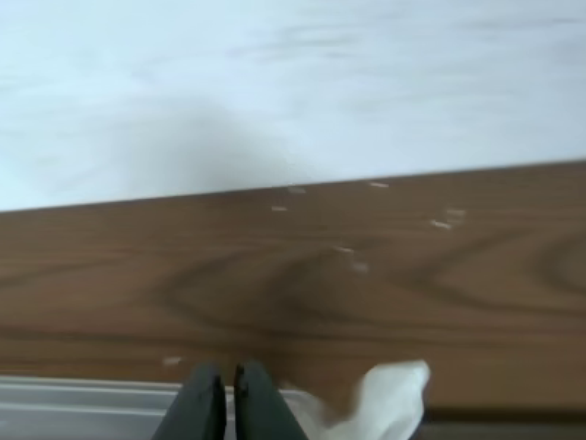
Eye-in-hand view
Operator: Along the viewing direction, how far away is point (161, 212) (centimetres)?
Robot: 41.4 cm.
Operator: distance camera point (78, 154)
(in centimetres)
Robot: 37.2 cm.
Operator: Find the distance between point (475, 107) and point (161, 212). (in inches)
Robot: 10.6 in.
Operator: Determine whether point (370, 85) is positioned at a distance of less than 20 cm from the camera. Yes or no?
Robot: No.
